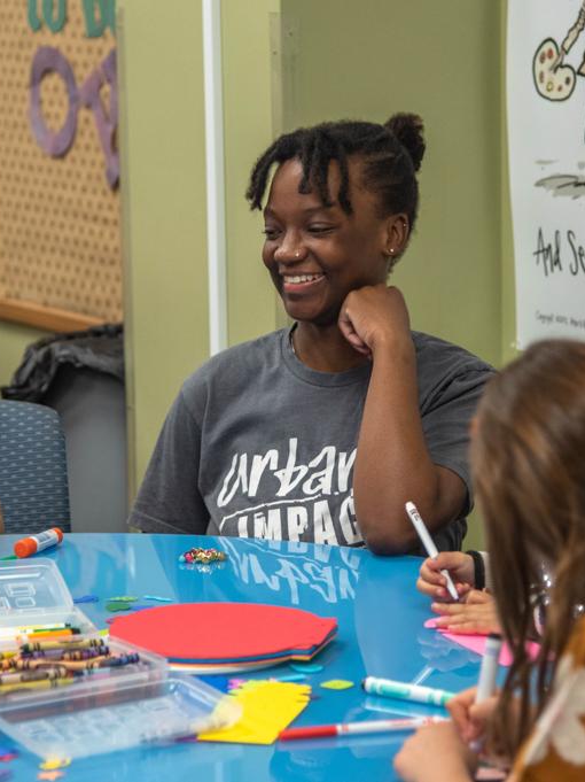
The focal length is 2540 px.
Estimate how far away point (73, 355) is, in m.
4.59
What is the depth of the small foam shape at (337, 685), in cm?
229.5
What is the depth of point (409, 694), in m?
2.26
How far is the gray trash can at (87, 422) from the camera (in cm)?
458.4
